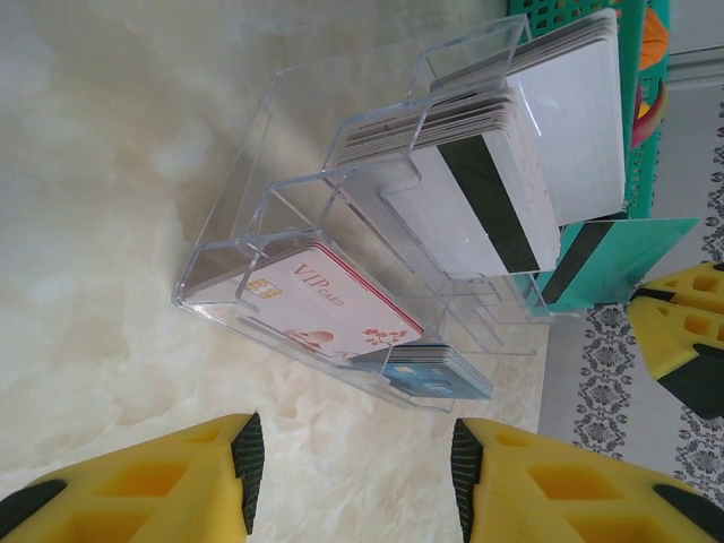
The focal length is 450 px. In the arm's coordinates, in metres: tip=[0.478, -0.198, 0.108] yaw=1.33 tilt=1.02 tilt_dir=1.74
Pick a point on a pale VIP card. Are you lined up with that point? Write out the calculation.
Pale VIP card: pixel (312, 299)
Spot straight below the gripper: (130, 362)
Gap right in the picture ≈ 0.046 m
Gap up in the picture ≈ 0.019 m
Picture right, in the arm's axes = (cos(yaw), sin(yaw)) = (cos(1.33), sin(1.33)) = (0.238, 0.971)
Picture up, in the arm's axes = (-sin(yaw), cos(yaw)) = (-0.971, 0.238)
Move = gap right × picture right + gap up × picture up = 0.046 × (0.238, 0.971) + 0.019 × (-0.971, 0.238) = (-0.008, 0.049) m
Target = tip + move = (0.478, -0.198) + (-0.008, 0.049) = (0.470, -0.149) m
Length of the move = √((-0.008)² + 0.049²) = 0.050 m
Lined up (within 0.02 m)? 0.050 ≥ 0.02, so no
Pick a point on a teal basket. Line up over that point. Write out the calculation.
Teal basket: pixel (549, 16)
Spot straight below the gripper: (130, 362)
Gap right in the picture ≈ 0.316 m
Gap up in the picture ≈ 0.211 m
Picture right, in the arm's axes = (cos(yaw), sin(yaw)) = (cos(1.33), sin(1.33)) = (0.238, 0.971)
Picture up, in the arm's axes = (-sin(yaw), cos(yaw)) = (-0.971, 0.238)
Move = gap right × picture right + gap up × picture up = 0.316 × (0.238, 0.971) + 0.211 × (-0.971, 0.238) = (-0.130, 0.357) m
Target = tip + move = (0.478, -0.198) + (-0.130, 0.357) = (0.348, 0.159) m
Length of the move = √((-0.130)² + 0.357²) = 0.380 m
Lined up before the move (within 0.02 m)? 0.380 ≥ 0.02, so no
